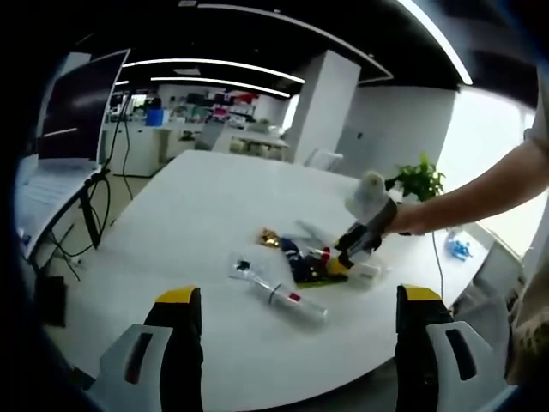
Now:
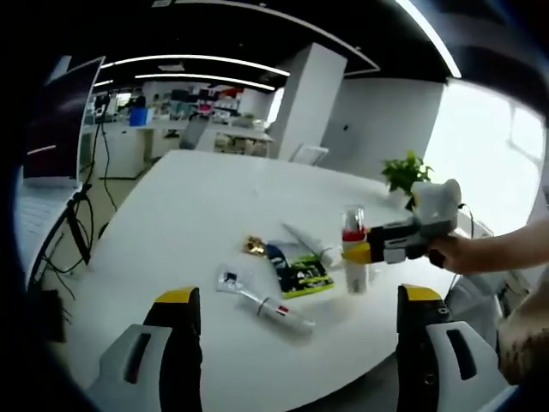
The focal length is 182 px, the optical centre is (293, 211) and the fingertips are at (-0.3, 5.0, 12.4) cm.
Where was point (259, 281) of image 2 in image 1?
[272, 270]
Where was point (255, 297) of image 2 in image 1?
[267, 285]
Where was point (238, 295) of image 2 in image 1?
[249, 282]
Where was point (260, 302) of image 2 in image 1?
[271, 290]
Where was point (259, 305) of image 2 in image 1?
[270, 293]
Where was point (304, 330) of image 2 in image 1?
[316, 319]
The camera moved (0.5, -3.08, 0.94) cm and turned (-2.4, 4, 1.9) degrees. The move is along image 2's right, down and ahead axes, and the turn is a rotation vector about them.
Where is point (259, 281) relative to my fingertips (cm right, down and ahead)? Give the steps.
In image 1: (272, 270)
Lens distortion: too large to triangulate
Depth ≈ 30.8 cm
Right of the camera ≈ -6.1 cm
Down from the camera ≈ 12.6 cm
From the fingertips = (right, down, depth) − fingertips = (-6.1, 12.6, 30.8) − (-0.3, 5.0, 12.4) = (-5.8, 7.6, 18.4) cm
Between the fingers? no
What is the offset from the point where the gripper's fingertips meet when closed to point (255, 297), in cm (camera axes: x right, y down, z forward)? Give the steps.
In image 1: (267, 285)
Lens distortion: too large to triangulate
Depth ≈ 25.1 cm
Right of the camera ≈ -5.8 cm
Down from the camera ≈ 13.1 cm
From the fingertips = (right, down, depth) − fingertips = (-5.8, 13.1, 25.1) − (-0.3, 5.0, 12.4) = (-5.5, 8.1, 12.7) cm
Between the fingers? no
